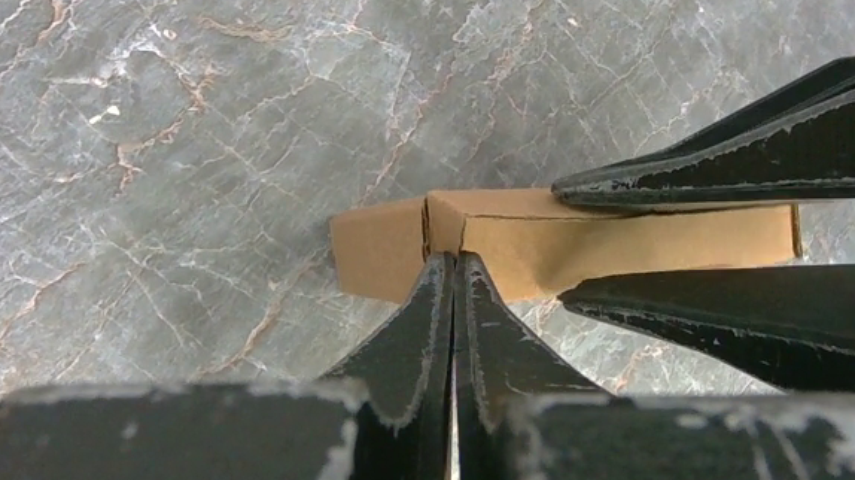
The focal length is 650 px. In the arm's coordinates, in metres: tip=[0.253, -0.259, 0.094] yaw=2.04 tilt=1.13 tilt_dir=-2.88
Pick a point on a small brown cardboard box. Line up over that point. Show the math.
Small brown cardboard box: at (547, 245)
Spot straight below the gripper: (383, 282)
Error right in the picture ~ 0.024 m
Error up in the picture ~ 0.006 m
Picture right, in the arm's axes = (cos(yaw), sin(yaw)) = (cos(2.04), sin(2.04)) = (-0.452, 0.892)
Picture up, in the arm's axes = (-sin(yaw), cos(yaw)) = (-0.892, -0.452)
Move = error right * picture right + error up * picture up = 0.024 * (-0.452, 0.892) + 0.006 * (-0.892, -0.452) = (-0.016, 0.019) m
Goal = tip + move = (0.253, -0.259) + (-0.016, 0.019) = (0.237, -0.240) m
Distance to move = sqrt((-0.016)**2 + 0.019**2) = 0.025 m
Lined up to begin with (within 0.02 m)? 0.025 >= 0.02, so no
